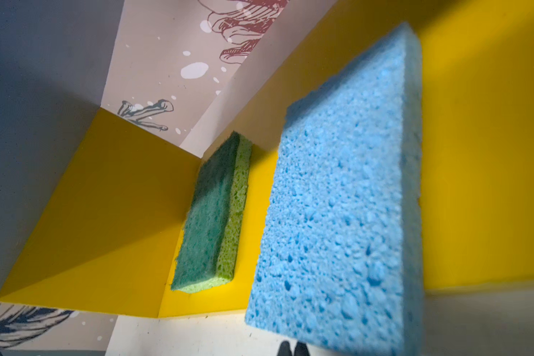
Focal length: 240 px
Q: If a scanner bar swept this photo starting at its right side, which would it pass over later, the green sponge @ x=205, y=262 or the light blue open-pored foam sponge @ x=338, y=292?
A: the green sponge
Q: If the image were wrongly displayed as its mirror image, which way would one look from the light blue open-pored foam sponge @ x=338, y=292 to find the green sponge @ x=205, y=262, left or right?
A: right
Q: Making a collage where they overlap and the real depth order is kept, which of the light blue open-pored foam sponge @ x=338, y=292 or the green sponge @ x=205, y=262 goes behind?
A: the green sponge
